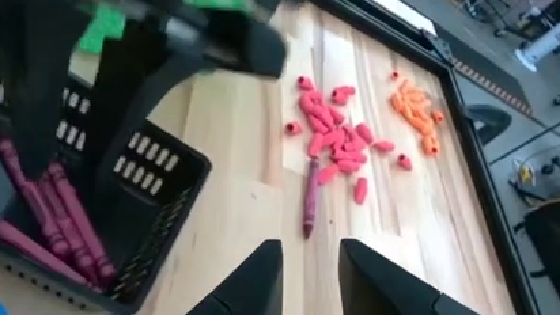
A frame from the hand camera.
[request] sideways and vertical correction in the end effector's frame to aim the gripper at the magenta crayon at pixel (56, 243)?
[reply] Left by 13.6 centimetres, down by 6.6 centimetres.
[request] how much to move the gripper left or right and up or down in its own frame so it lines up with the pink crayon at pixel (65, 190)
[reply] Left by 14.0 centimetres, down by 4.5 centimetres.
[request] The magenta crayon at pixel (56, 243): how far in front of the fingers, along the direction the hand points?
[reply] 12.4 centimetres.
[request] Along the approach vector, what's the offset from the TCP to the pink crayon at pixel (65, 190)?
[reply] 15.4 centimetres.
